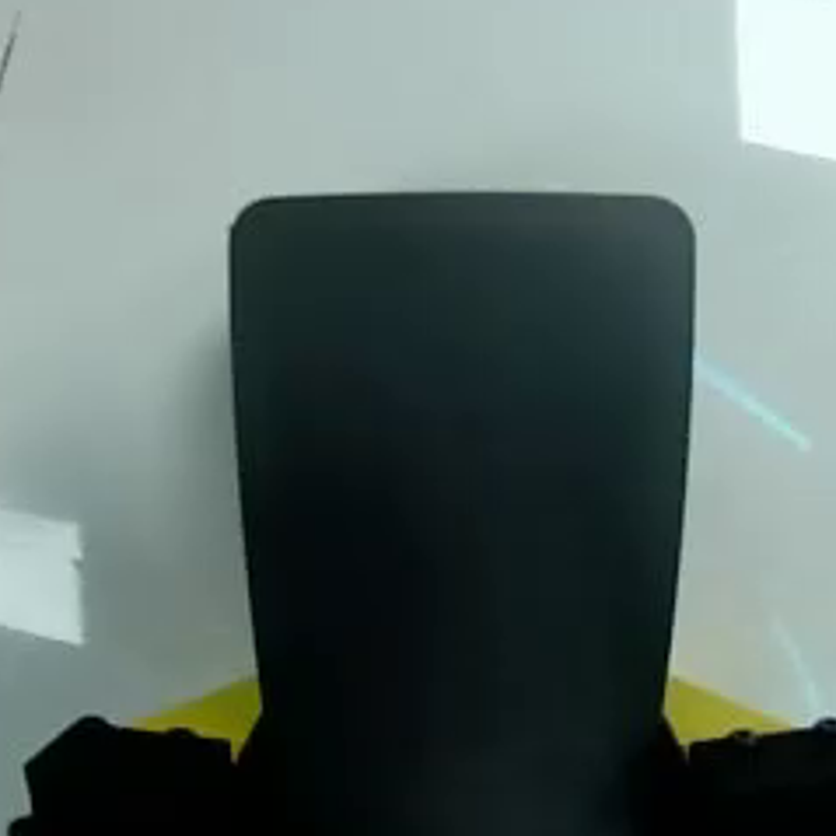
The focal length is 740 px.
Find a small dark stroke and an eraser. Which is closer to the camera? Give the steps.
Small dark stroke: at (8, 57), depth ≈ 10.8 cm
Eraser: at (459, 473), depth ≈ 7.7 cm
Compare the depths: 7.7 < 10.8
Answer: eraser
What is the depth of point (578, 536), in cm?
7.9
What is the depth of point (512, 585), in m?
0.08
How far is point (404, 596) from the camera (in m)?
0.08
